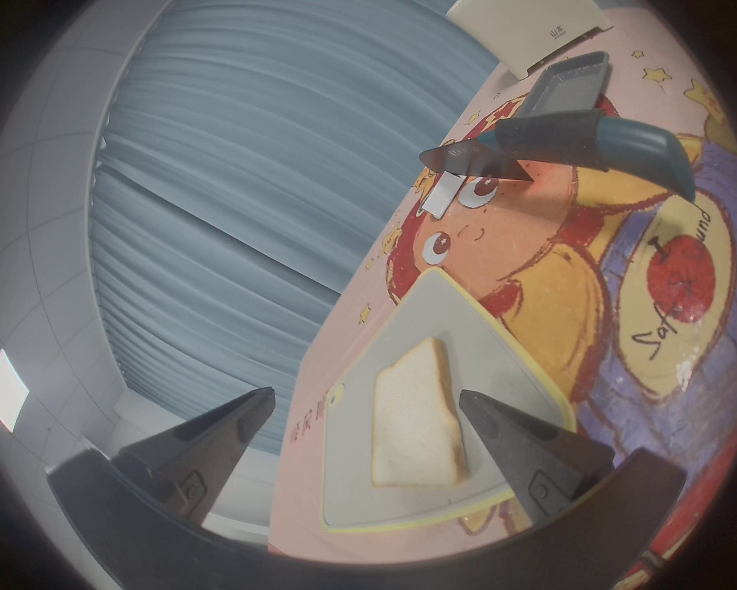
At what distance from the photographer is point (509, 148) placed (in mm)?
83

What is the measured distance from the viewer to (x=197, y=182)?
74.9 centimetres

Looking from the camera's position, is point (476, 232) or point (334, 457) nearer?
point (476, 232)

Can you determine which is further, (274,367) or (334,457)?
(274,367)

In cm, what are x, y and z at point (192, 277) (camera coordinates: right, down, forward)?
(-109.2, -10.7, 99.3)

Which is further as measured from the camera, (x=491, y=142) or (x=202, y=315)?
(x=202, y=315)

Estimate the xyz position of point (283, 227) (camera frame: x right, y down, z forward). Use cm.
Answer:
(-42.6, -33.4, 92.7)

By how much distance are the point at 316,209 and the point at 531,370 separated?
1016 mm

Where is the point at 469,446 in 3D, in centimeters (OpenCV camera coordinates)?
(5.4, 8.2, 8.4)

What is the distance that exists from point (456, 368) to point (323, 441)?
235mm

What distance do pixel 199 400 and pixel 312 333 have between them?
1821mm

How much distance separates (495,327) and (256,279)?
115.9cm

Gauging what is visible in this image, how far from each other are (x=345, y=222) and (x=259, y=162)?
0.521m

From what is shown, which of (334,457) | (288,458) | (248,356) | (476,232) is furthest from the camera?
(248,356)

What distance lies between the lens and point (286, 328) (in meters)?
1.229

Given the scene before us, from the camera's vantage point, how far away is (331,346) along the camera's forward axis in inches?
16.18

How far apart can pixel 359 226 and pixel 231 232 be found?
66.1cm

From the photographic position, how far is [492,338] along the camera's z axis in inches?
4.19

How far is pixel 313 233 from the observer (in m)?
0.939

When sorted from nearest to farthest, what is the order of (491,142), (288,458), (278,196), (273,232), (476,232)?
(491,142) < (476,232) < (288,458) < (278,196) < (273,232)

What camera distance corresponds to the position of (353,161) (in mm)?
799

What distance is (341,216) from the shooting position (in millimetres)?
939

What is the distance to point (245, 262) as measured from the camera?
3.149 feet
